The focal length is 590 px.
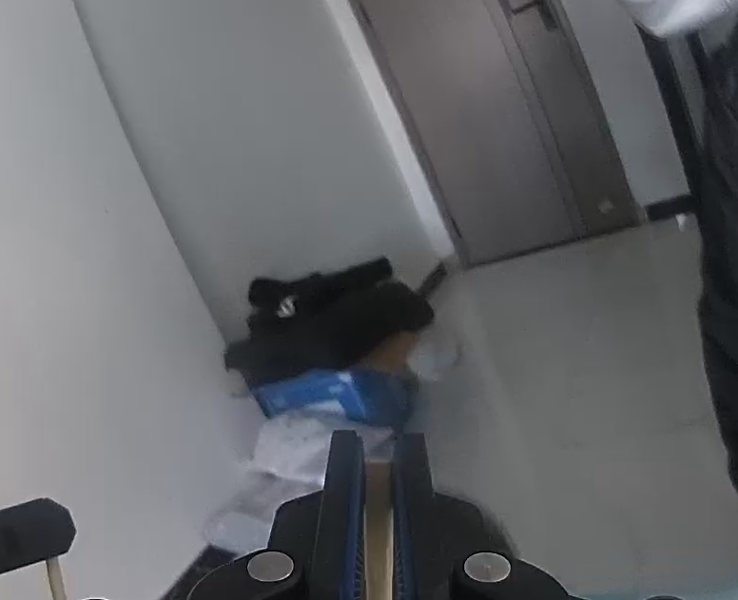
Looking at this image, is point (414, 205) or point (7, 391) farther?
point (414, 205)

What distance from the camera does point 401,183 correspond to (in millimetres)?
2554

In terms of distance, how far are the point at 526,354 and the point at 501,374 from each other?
0.111m

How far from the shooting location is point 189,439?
1282 mm

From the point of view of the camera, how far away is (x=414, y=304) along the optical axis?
1.635 metres

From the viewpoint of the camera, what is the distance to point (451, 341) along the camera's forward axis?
6.126ft

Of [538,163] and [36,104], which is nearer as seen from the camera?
[36,104]

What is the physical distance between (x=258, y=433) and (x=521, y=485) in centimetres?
68.3

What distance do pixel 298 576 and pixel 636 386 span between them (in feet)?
4.457

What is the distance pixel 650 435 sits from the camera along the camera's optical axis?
107.9 cm

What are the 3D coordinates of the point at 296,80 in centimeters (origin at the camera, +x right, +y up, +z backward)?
(-26.8, 80.3, -203.3)

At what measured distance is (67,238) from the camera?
112.9 cm

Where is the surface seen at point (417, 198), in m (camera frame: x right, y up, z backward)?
(0.216, 0.459, -2.619)

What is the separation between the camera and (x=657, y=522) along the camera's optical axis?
0.857 metres

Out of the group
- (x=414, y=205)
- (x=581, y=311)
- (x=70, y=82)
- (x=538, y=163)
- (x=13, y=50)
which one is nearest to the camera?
(x=13, y=50)

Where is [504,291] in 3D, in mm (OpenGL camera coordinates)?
(526, 33, -2238)

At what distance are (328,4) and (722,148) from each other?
2.371m

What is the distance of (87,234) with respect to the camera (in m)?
1.173

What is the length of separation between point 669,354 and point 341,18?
6.387ft

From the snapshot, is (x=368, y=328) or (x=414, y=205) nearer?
(x=368, y=328)

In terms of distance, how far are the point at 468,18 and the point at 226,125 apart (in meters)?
1.182

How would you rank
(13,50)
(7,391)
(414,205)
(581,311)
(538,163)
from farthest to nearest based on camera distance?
(414,205), (538,163), (581,311), (13,50), (7,391)

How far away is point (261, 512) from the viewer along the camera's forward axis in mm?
1195
